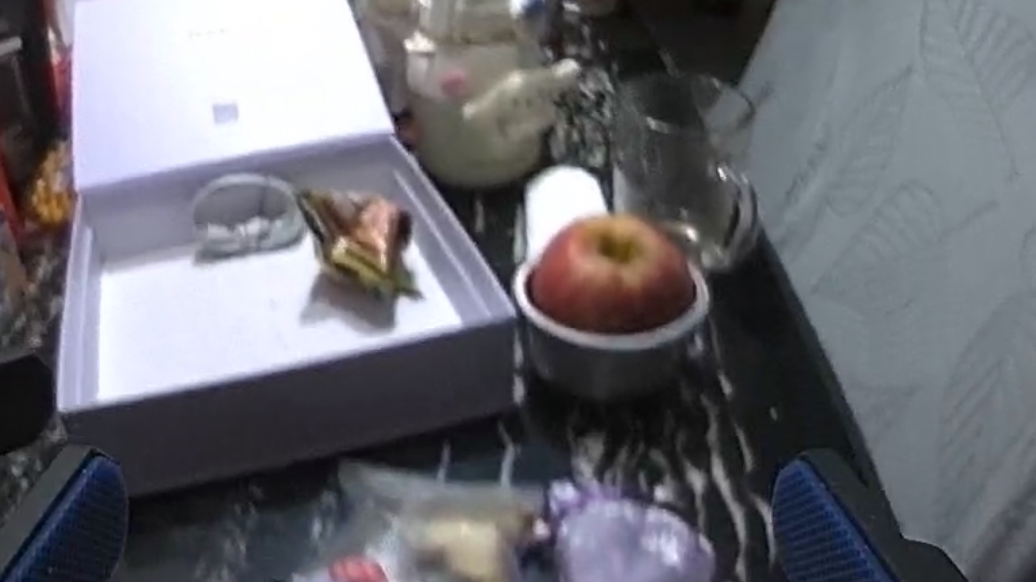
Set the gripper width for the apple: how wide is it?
Maybe 79 mm.
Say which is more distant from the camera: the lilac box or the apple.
The lilac box, by depth.
